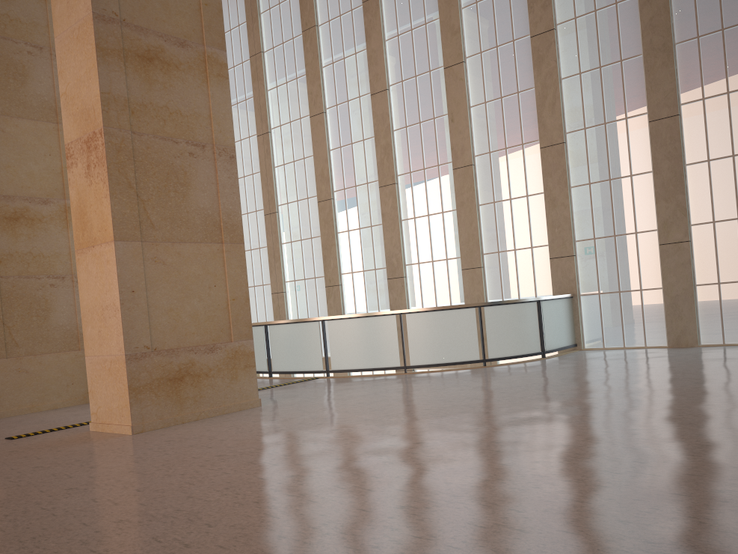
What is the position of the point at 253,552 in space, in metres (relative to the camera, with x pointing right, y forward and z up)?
(-0.93, 5.23, -2.23)

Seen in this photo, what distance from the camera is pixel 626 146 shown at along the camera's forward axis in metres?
19.7

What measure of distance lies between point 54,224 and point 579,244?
15.2 m

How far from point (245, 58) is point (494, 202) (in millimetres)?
14541

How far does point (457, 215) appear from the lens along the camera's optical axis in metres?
23.2

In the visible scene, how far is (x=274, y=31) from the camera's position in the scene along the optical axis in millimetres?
29095

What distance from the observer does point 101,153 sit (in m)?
12.2

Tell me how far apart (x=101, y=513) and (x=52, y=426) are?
26.7ft

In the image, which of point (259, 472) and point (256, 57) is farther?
point (256, 57)

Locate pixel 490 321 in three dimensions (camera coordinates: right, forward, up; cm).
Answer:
(336, 1821, -123)

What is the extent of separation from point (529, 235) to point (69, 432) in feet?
48.8

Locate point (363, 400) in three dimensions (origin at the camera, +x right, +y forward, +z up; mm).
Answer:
(-125, 13659, -2563)

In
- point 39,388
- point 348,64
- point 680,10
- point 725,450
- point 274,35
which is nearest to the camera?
point 725,450

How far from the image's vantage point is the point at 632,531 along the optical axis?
4972 millimetres

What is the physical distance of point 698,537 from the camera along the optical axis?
15.6 feet

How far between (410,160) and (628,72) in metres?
7.99

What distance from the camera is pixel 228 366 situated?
44.7 ft

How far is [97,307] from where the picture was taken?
1244cm

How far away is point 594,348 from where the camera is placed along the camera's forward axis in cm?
2033

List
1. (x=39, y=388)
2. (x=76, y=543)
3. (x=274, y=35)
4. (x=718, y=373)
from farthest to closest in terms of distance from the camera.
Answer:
(x=274, y=35) → (x=39, y=388) → (x=718, y=373) → (x=76, y=543)

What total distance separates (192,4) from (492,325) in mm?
10741

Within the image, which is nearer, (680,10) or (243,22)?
(680,10)

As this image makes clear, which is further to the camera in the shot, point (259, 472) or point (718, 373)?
point (718, 373)
